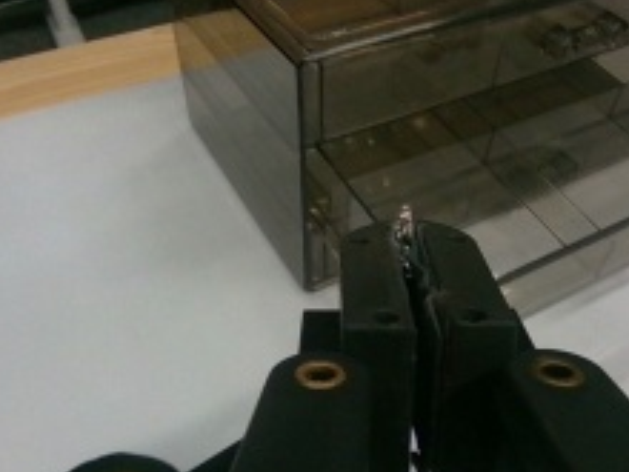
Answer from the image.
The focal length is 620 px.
Relative to the camera, is the open drawer at (621, 181) farther off than the spot at pixel (38, 30)?
Options: No | Yes
=> No
Which of the spot at pixel (561, 190) or the spot at pixel (341, 55) is the shorter distance from the camera?
Options: the spot at pixel (341, 55) | the spot at pixel (561, 190)
=> the spot at pixel (341, 55)
Which has the larger distance to the camera, the spot at pixel (115, 258) or the spot at pixel (304, 153)?
Options: the spot at pixel (304, 153) | the spot at pixel (115, 258)
=> the spot at pixel (115, 258)
How far is the spot at pixel (295, 373) from me, looking through this camera?
Options: 113mm | 73mm
=> 73mm
Depth of the spot at pixel (527, 204) from the viewer?
Options: 288mm | 1434mm | 839mm | 491mm
=> 288mm
How much distance lies between the open drawer at (621, 181) and the spot at pixel (527, 204), point to point?
Options: 31mm | 93mm | 54mm | 159mm
=> 54mm
How far do you reckon the spot at pixel (561, 190) is from the spot at pixel (115, 258)?
Options: 298mm | 208mm
=> 208mm
